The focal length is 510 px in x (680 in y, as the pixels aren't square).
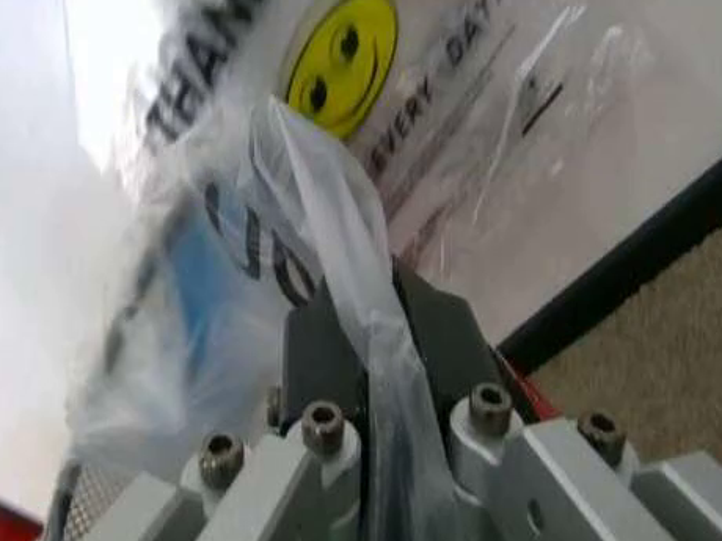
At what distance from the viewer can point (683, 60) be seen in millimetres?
430

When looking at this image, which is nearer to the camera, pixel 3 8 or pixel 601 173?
pixel 3 8

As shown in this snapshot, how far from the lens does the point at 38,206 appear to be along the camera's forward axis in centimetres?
48.2

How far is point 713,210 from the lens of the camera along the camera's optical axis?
0.499 meters

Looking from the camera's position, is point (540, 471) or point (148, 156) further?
point (148, 156)

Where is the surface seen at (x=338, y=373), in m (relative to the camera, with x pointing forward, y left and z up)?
(0.104, 0.005, -0.016)

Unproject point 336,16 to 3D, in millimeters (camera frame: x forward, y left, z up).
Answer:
(371, 18, 138)

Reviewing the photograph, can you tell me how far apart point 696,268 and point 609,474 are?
51.6cm

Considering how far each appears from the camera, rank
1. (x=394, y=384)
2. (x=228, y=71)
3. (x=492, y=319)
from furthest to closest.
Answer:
1. (x=492, y=319)
2. (x=228, y=71)
3. (x=394, y=384)

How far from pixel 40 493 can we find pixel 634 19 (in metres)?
0.884

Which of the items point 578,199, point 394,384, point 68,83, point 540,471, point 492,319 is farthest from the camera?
point 492,319

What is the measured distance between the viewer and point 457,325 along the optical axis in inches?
4.53

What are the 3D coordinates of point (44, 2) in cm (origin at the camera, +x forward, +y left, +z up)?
(38.6, 25.5, 16.3)

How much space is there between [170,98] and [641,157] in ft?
1.318

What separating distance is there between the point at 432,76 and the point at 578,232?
21.3cm

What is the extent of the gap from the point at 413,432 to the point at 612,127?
1.400 ft

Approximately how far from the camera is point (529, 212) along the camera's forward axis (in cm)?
49.2

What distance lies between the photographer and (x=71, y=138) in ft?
1.464

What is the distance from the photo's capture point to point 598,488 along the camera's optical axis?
0.247ft

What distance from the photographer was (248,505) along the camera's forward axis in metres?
0.069

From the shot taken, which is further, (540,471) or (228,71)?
(228,71)

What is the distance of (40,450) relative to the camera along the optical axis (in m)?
0.693

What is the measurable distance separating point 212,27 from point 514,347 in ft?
1.348
